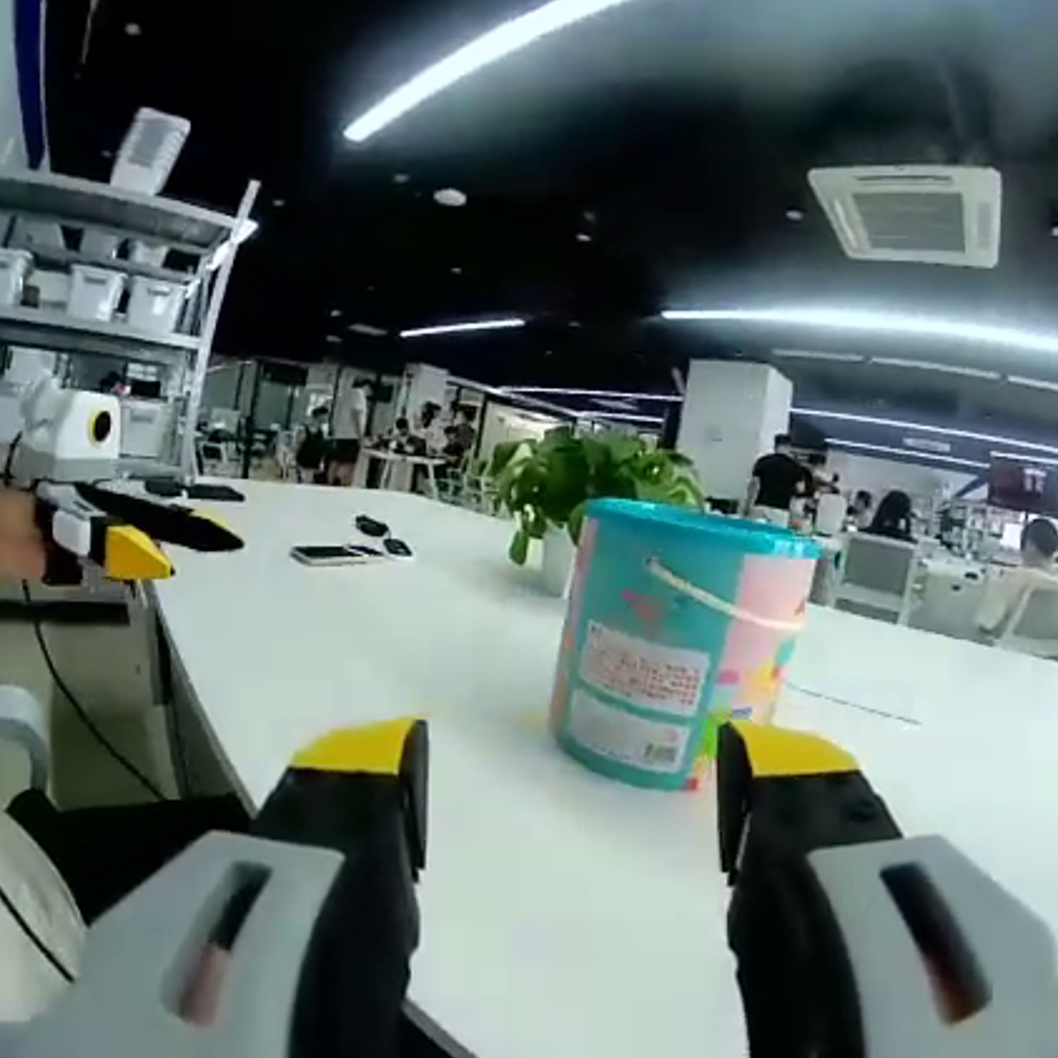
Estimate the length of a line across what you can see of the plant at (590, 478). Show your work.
Real size ≈ 30.0 cm
Edge pixels: (505, 505), (674, 452)
Apparent size = √((674 - 505)² + (505 - 452)²) = 177 px
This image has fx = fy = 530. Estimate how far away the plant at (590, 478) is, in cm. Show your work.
Distance from the camera = focal length × real size / apparent size = 530 × 30.0 / 177 = 89.8 cm
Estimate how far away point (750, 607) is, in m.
0.333
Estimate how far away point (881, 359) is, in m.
4.521
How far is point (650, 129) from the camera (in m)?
2.195
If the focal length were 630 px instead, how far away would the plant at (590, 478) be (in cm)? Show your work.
Distance from the camera = focal length × real size / apparent size = 630 × 30.0 / 177 = 106.8 cm
